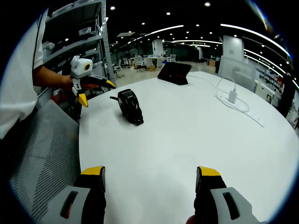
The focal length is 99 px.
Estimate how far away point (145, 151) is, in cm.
20.6
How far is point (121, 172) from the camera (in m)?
0.168
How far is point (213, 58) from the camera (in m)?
3.915
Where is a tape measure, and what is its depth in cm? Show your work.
Position in the image: (130, 105)
Edges: (119, 92), (142, 123)
Size in pixels = √((142 - 119)² + (123 - 92)²) = 39 px
Physical size ≈ 11.1 cm
Distance = focal length · physical size / size in pixels = 99 · 11.1 / 39 = 28.2 cm
